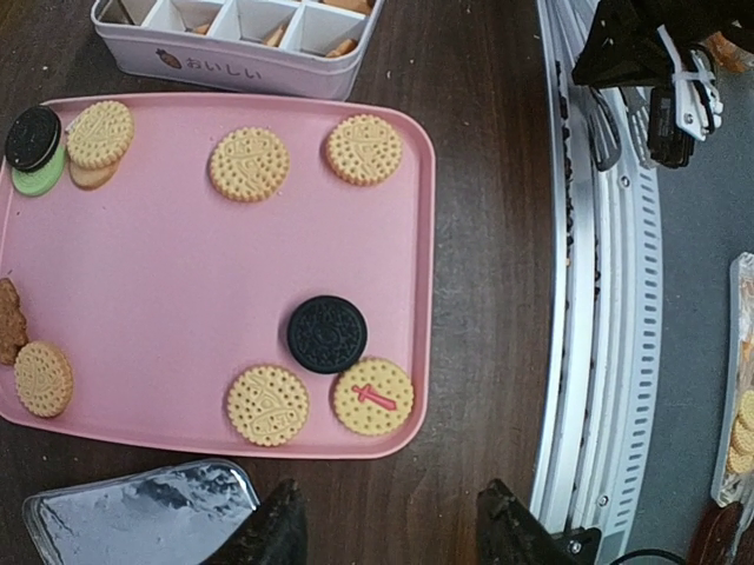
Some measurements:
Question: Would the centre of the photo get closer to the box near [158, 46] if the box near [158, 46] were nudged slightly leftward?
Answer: no

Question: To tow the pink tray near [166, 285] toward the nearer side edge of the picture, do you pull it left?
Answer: yes

